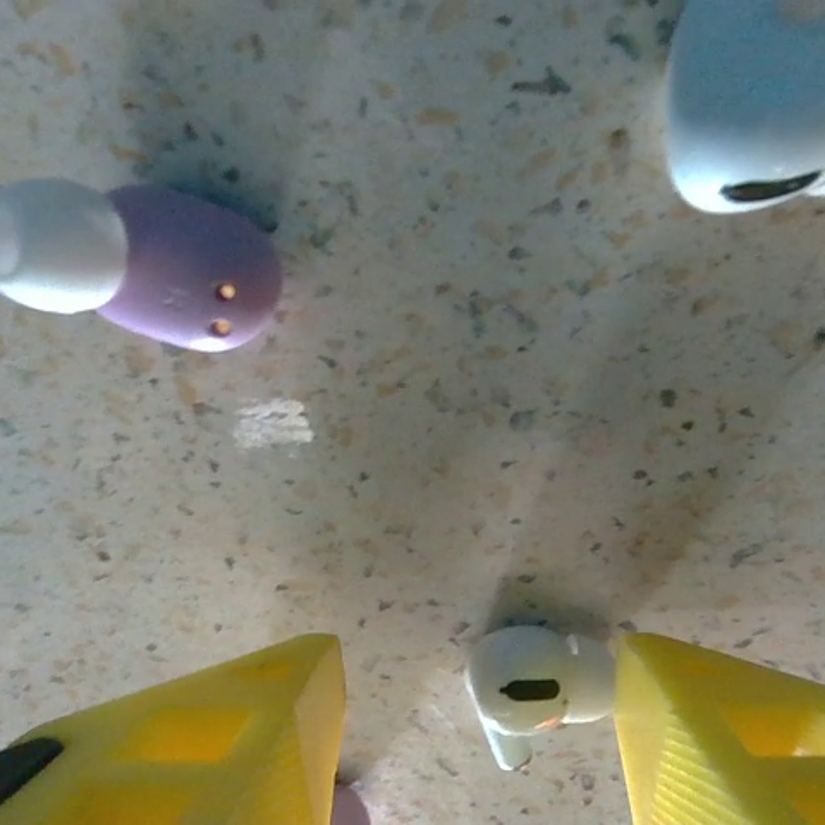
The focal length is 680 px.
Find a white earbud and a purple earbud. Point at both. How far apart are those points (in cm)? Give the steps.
White earbud: at (530, 690), depth ≈ 9.2 cm
Purple earbud: at (141, 262), depth ≈ 6.4 cm
Offset in the image plane ≈ 6.5 cm
Depth offset = 9.2 - 6.4 = 2.8 cm
Total distance = √(offset in the image plane² + depth offset²) = √(6.5² + 2.8²) = 7.1 cm
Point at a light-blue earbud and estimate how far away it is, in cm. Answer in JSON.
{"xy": [784, 103], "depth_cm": 5.3}
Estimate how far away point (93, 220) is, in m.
0.06
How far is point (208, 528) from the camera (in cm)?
10.2
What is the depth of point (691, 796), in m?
0.06
